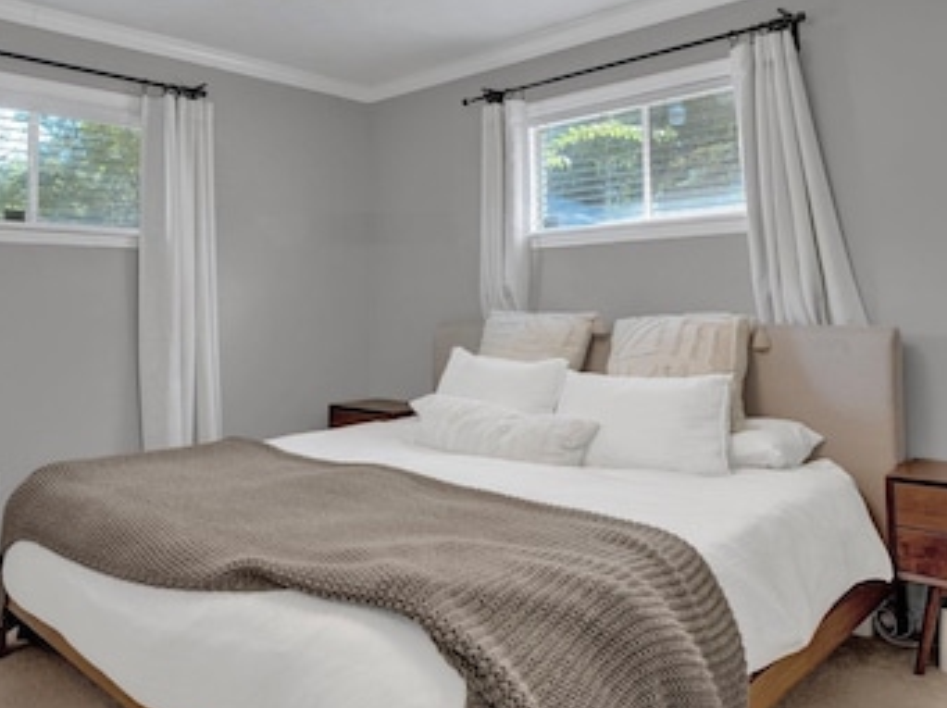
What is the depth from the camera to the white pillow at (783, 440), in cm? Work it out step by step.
Edges: (730, 441), (822, 445)
Physical span across the view ≈ 29.9 cm
Span in pixels = √((822 - 730)² + (445 - 441)²) = 92 px
Focal length ≈ 800 px
Depth = focal length · physical span / span in pixels = 800 · 29.9 / 92 = 260.0 cm
